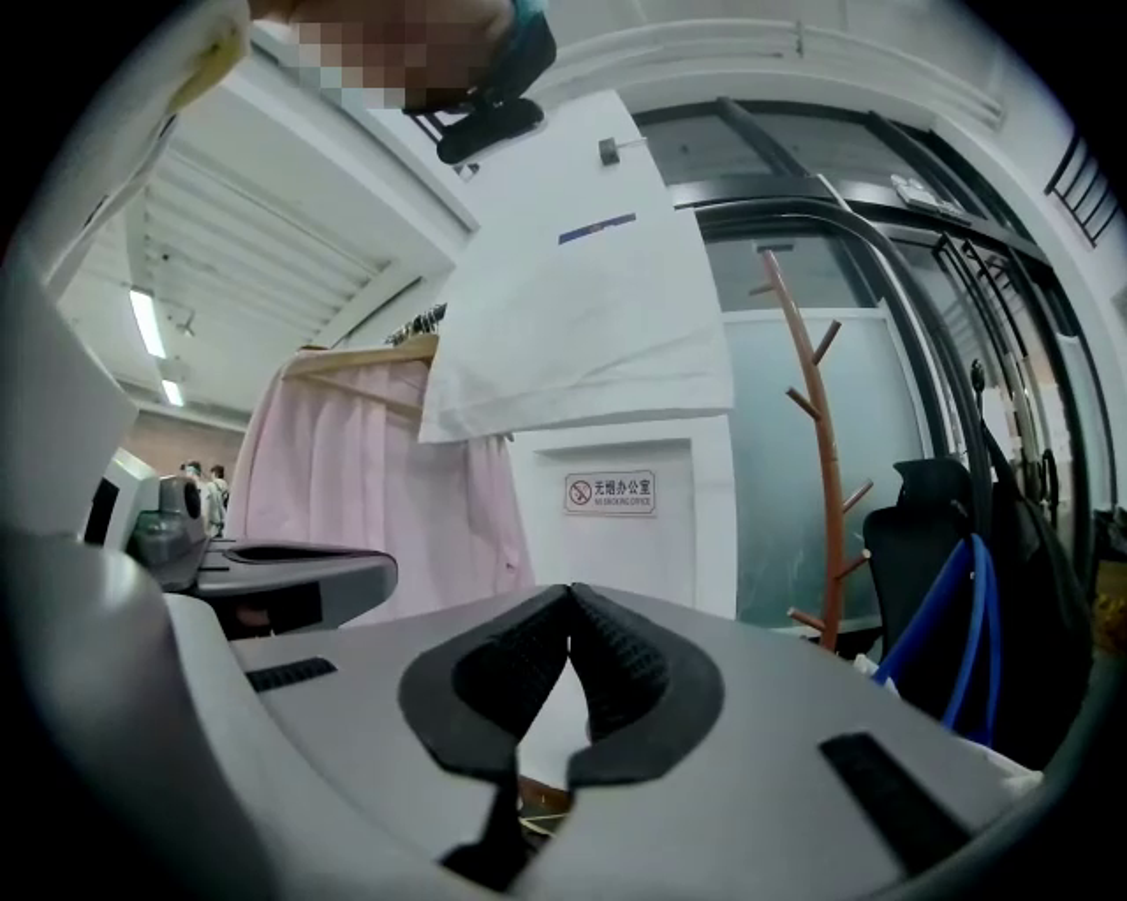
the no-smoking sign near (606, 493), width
~121 millimeters.
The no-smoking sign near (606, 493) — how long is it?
~253 millimeters.
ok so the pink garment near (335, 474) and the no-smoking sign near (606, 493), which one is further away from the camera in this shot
The no-smoking sign.
